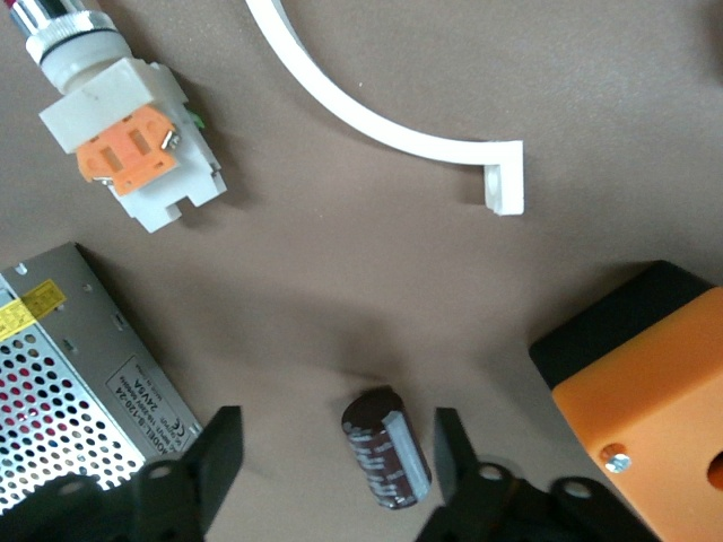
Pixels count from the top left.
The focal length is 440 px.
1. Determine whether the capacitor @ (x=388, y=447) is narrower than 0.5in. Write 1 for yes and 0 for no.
0
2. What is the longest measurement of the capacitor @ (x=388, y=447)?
About 5.2cm
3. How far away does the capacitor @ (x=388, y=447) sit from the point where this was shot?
About 17.9cm
